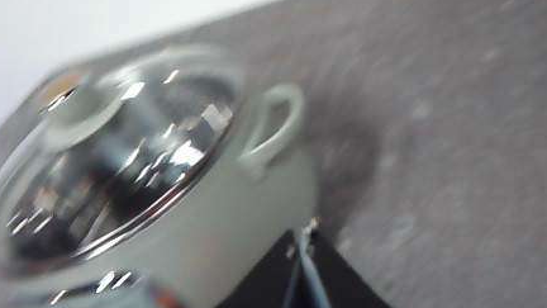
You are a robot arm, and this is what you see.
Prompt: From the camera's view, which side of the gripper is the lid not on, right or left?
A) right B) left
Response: A

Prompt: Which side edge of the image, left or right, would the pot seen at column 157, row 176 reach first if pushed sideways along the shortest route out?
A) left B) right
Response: A

